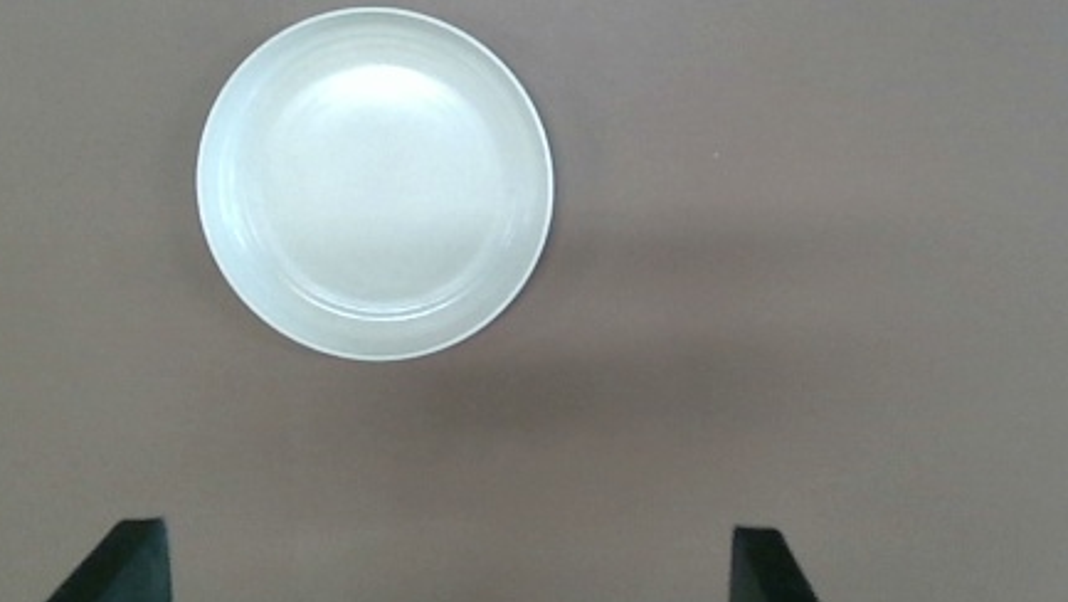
In this image, the depth of the beige plate is roughly 22 in.
The beige plate is roughly 8 in across.
